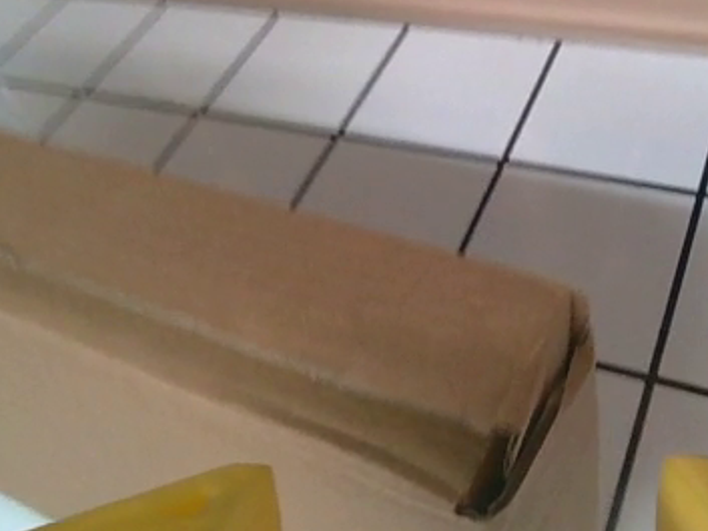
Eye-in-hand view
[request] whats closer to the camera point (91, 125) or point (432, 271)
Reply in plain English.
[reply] Comparing point (91, 125) with point (432, 271), the nearer to the camera is point (432, 271).
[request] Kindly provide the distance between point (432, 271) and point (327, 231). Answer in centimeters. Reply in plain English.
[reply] Between point (432, 271) and point (327, 231), the distance is 2.8 centimeters.
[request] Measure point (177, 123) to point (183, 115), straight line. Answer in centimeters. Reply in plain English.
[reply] Going straight from point (177, 123) to point (183, 115) covers 0.7 centimeters.
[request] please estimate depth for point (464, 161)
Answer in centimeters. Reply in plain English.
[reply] Along the camera's viewing axis, point (464, 161) is 41.0 centimeters out.
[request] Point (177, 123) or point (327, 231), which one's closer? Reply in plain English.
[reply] Measured from the camera, the closer of point (327, 231) and point (177, 123) is point (327, 231).
